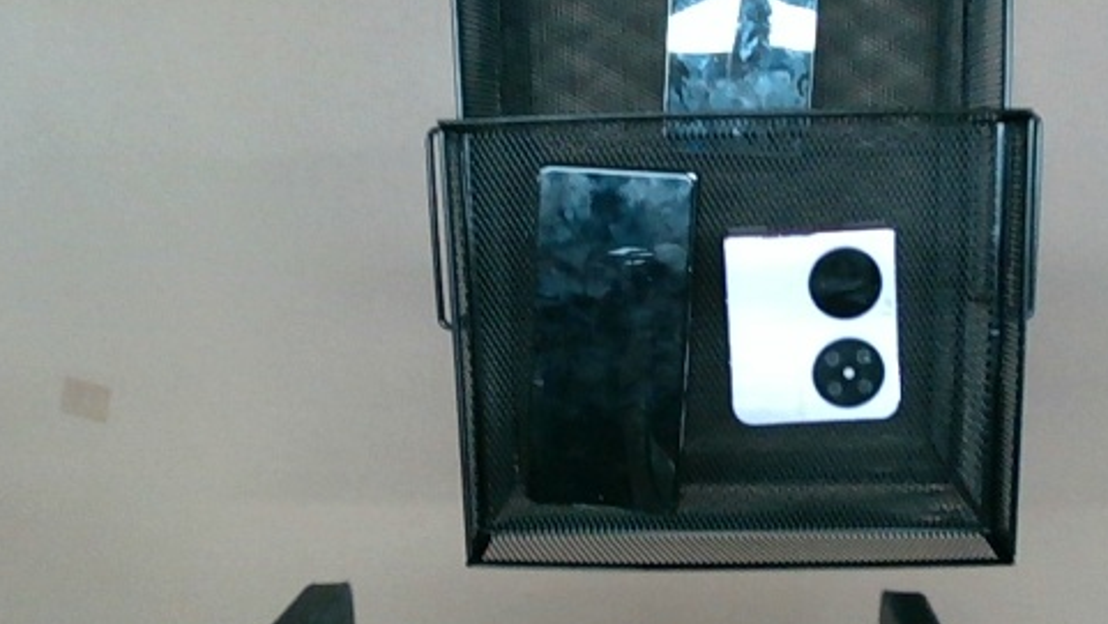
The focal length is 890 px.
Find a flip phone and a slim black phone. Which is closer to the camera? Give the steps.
Flip phone: pixel (740, 47), depth ≈ 50.0 cm
Slim black phone: pixel (613, 332), depth ≈ 41.3 cm
Depths: 41.3 < 50.0
Closer to the camera: slim black phone
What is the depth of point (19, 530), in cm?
57.0
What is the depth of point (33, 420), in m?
0.559
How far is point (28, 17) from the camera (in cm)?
52.4
